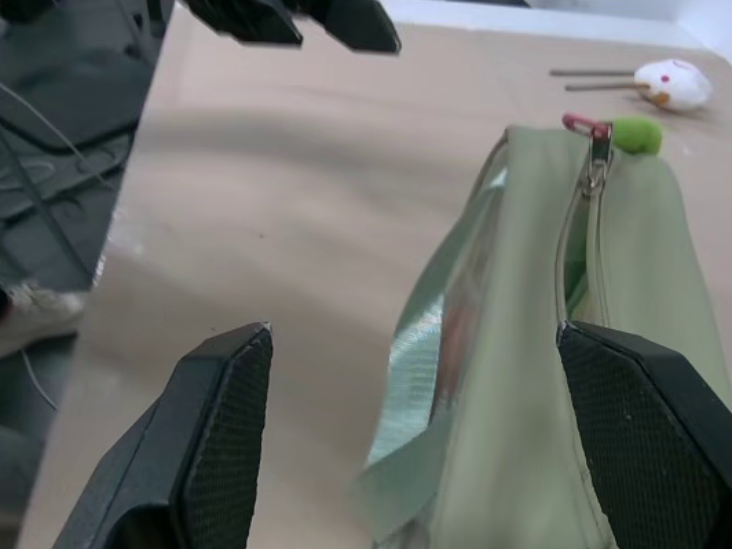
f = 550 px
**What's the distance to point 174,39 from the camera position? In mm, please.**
597

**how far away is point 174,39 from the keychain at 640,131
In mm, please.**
518

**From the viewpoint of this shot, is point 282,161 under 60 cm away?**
yes

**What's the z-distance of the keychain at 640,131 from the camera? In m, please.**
0.260

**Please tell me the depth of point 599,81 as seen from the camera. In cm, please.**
63.4

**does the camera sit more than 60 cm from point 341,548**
no

